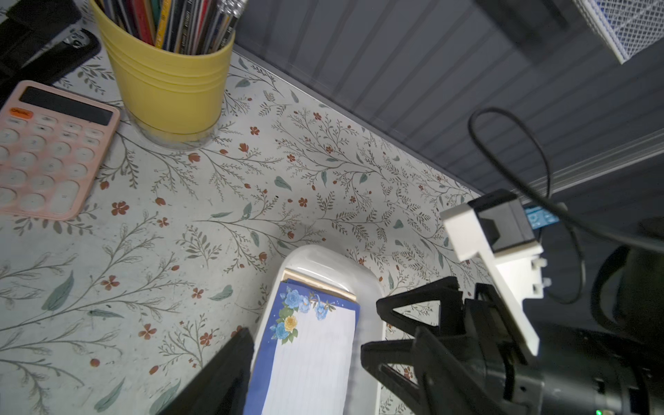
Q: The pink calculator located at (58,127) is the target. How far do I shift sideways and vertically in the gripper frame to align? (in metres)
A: 0.300 m left, 0.046 m up
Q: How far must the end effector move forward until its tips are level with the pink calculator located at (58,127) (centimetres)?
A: 20.4 cm
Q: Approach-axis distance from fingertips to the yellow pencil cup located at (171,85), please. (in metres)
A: 0.188 m
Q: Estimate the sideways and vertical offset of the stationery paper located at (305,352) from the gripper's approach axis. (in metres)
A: 0.034 m left, 0.205 m down
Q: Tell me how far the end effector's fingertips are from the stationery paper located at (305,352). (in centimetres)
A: 24.4 cm
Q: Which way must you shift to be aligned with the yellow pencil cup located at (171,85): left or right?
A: Left
